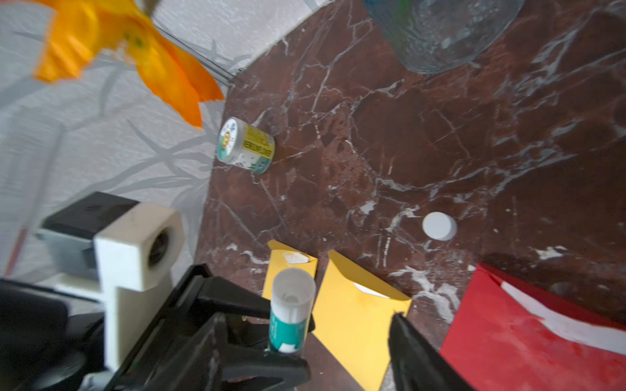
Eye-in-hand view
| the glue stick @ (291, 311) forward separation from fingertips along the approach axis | 1.4 cm |
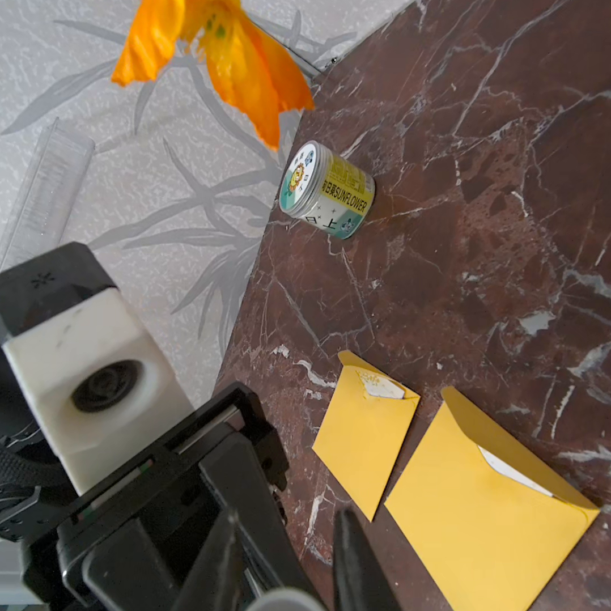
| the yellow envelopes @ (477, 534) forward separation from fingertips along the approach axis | 10.0 cm |
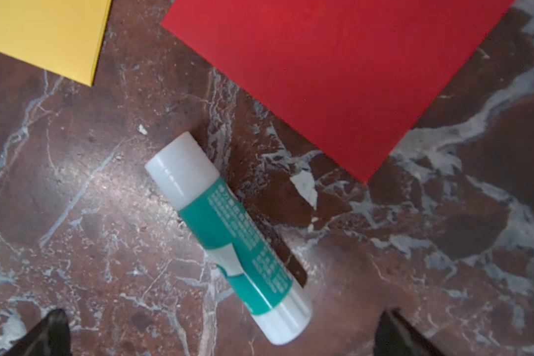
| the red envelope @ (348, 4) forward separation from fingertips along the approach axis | 7.9 cm |
